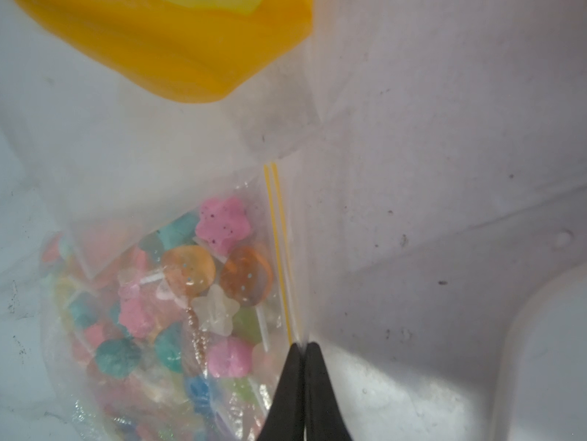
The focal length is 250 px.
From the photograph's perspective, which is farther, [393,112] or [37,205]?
[37,205]

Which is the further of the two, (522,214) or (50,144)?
(50,144)

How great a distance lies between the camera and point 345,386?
102mm

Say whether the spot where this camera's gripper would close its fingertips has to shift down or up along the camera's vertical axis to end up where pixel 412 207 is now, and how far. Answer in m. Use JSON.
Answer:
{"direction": "up", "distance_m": 0.053}

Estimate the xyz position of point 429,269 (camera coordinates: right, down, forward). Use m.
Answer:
(0.046, 0.015, 0.080)

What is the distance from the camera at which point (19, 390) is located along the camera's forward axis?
0.293 m

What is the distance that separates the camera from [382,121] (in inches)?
3.15

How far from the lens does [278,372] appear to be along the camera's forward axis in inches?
4.28

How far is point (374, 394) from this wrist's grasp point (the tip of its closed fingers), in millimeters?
30

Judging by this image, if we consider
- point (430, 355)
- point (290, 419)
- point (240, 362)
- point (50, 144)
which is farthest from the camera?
point (50, 144)

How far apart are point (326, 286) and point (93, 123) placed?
6.48 inches

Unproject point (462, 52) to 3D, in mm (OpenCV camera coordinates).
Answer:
(49, -45, 68)

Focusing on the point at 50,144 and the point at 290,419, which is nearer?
the point at 290,419

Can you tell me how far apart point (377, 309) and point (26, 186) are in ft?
0.918

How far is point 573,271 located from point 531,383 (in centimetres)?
3.3

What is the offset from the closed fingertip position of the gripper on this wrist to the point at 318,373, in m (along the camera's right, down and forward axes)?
(0.002, -0.005, -0.019)

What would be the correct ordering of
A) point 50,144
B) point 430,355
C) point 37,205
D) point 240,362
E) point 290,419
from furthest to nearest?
point 37,205 > point 50,144 > point 240,362 > point 430,355 > point 290,419

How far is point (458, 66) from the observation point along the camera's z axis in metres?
0.069

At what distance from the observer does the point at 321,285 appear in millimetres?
100

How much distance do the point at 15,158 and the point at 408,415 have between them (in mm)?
318

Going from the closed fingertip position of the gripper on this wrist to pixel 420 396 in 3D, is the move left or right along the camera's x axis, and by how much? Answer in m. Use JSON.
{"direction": "right", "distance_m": 0.041}

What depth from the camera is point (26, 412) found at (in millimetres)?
292

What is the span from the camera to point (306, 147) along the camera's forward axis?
0.307ft

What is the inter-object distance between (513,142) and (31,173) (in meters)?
0.301

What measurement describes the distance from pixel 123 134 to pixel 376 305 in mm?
155

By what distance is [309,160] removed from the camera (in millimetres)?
94

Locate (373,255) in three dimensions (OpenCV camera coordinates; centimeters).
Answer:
(2.9, 1.2, 8.9)
